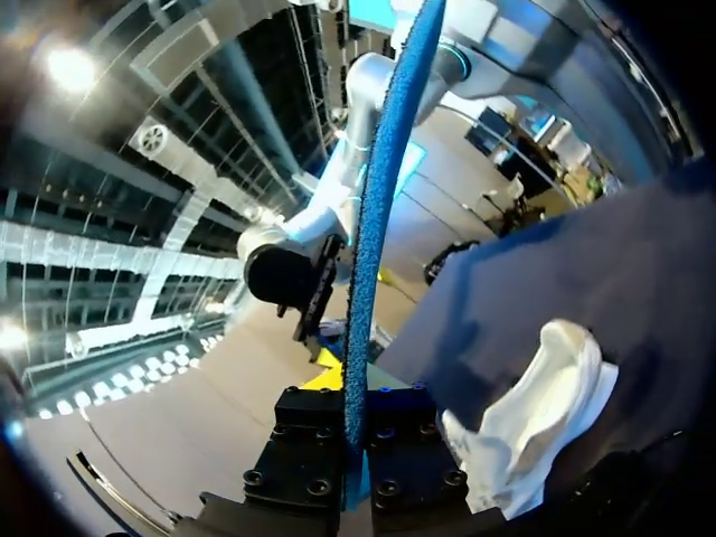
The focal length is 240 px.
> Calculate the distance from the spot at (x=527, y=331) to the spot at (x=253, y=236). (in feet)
1.7
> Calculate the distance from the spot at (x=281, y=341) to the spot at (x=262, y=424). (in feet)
3.2
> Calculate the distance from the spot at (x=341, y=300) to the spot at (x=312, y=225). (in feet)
6.6
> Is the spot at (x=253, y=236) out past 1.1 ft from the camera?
yep
